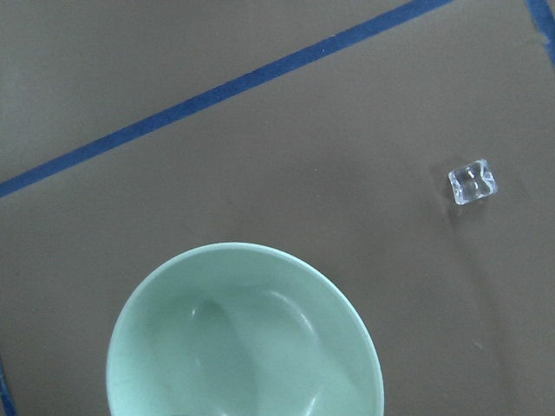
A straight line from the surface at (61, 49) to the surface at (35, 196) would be 10.4 cm long.
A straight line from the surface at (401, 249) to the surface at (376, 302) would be 3.4 cm long.
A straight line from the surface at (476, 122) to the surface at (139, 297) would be 20.3 cm long.
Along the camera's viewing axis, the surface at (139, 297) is 19.9 cm out.
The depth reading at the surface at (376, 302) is 23.2 cm.
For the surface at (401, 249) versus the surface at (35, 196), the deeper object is the surface at (35, 196).
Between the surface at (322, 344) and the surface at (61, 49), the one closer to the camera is the surface at (322, 344).
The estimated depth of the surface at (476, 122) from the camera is 22.3 cm.
